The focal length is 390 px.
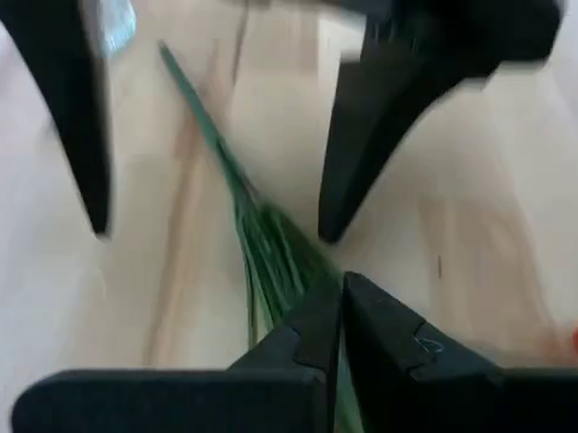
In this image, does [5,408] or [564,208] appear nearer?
[5,408]

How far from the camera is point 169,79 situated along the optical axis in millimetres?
207

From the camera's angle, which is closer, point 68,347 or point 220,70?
point 68,347

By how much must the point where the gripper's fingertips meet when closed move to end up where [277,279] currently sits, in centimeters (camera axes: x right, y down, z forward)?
(-1.9, 0.3, 3.5)

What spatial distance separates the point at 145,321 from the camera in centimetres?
13.9

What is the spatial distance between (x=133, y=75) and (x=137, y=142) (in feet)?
0.161

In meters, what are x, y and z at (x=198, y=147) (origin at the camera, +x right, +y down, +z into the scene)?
(-0.042, -0.032, 0.182)

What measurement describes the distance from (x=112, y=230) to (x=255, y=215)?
0.058 m

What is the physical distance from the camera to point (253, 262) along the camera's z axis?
0.492ft

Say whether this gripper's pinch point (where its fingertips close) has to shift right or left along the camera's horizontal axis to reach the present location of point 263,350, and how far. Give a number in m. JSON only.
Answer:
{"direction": "left", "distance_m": 0.019}

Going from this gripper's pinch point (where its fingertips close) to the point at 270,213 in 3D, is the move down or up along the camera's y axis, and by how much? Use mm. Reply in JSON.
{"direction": "up", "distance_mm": 21}

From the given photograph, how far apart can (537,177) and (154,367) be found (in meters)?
0.177

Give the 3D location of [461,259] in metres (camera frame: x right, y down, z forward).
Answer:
(0.068, 0.017, 0.151)

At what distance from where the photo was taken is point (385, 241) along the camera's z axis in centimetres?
15.6

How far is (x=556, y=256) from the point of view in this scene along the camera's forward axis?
151 mm

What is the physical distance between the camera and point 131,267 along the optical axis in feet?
0.493

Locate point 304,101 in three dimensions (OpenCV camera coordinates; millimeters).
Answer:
(8, -58, 198)

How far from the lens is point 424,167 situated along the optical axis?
0.576 ft

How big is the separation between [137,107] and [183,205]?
6.6cm

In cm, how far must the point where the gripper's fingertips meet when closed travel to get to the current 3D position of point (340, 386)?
3.8

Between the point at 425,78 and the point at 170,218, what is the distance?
0.359ft

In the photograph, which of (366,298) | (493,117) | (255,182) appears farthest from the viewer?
(493,117)

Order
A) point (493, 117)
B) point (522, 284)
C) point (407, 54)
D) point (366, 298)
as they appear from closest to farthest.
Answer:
point (366, 298)
point (407, 54)
point (522, 284)
point (493, 117)

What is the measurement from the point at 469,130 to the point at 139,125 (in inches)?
6.30

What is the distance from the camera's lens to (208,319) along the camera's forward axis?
139 millimetres

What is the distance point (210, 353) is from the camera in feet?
0.437

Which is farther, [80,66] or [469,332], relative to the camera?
[469,332]
